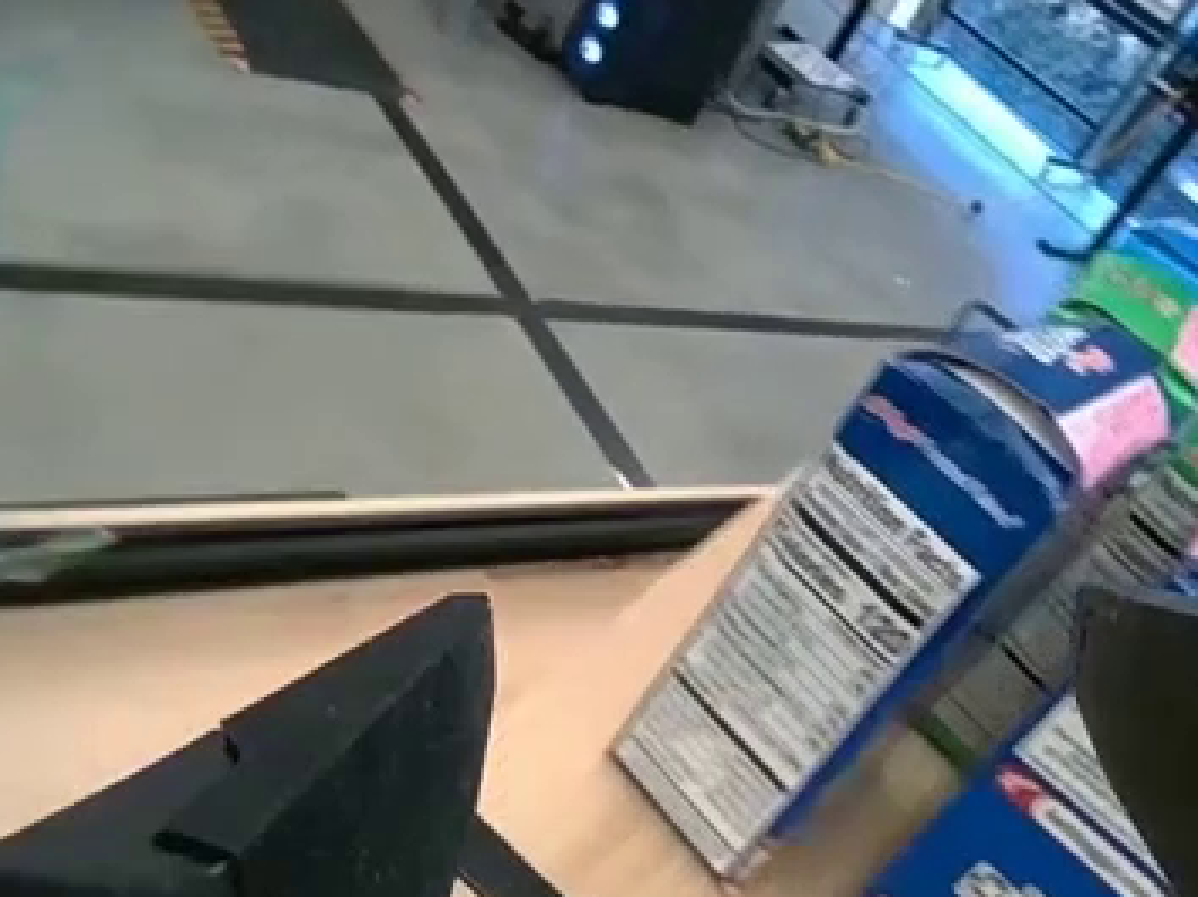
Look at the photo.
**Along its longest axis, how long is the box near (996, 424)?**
close to 0.141 m

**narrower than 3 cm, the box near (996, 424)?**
no

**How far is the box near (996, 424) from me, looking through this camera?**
The depth is 0.188 m.

